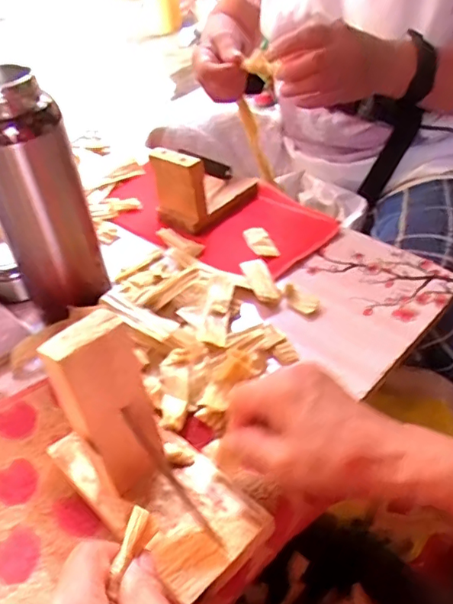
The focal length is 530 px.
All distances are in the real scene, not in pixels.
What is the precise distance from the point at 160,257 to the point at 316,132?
37.3 centimetres

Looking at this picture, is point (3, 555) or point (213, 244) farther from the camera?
point (213, 244)

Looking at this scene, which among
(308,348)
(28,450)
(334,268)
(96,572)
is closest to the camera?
(96,572)

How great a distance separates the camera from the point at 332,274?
51.0cm

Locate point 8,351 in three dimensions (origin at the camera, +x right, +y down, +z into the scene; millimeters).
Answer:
(-185, 43, 452)

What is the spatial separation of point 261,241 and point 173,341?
0.551 ft

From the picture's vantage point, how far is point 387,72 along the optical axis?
1.886ft

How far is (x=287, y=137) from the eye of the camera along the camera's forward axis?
0.847 m

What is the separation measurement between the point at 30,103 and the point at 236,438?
0.273m

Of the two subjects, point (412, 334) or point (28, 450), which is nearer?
point (28, 450)

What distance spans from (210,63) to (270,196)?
0.168 metres

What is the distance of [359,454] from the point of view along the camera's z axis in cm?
27.8

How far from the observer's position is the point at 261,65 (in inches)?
23.18

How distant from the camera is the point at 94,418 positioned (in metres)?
0.289

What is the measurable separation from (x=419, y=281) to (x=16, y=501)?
385 millimetres

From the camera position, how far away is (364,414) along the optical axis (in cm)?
30.3

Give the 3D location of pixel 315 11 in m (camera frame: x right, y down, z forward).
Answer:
(0.117, -0.379, 0.708)

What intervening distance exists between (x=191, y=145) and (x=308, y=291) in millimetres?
411

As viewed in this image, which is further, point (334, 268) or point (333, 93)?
point (333, 93)

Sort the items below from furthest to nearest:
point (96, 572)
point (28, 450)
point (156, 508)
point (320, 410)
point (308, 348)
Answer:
point (308, 348)
point (28, 450)
point (156, 508)
point (320, 410)
point (96, 572)

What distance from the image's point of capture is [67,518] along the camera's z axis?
0.341m

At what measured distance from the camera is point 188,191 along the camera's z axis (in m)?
0.539

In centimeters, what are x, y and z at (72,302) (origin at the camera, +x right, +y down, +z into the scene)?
(-13.8, 0.0, 47.6)
